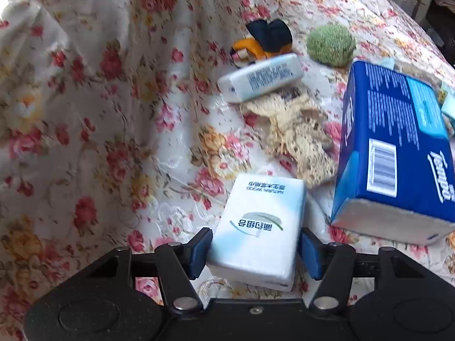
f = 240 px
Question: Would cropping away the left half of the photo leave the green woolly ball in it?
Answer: Yes.

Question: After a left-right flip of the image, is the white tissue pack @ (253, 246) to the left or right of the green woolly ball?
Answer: Right.

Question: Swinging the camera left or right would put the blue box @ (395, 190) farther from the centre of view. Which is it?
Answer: Left.

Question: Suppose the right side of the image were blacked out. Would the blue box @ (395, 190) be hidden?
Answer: Yes.

